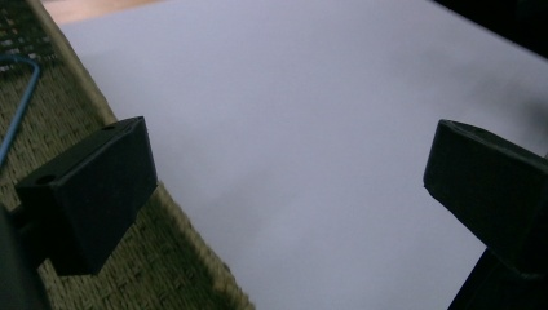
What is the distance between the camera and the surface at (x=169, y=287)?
0.196 meters
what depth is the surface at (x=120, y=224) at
0.074 meters
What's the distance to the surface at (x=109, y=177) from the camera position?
0.070 meters
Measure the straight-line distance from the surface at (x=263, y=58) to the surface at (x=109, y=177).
0.326 meters
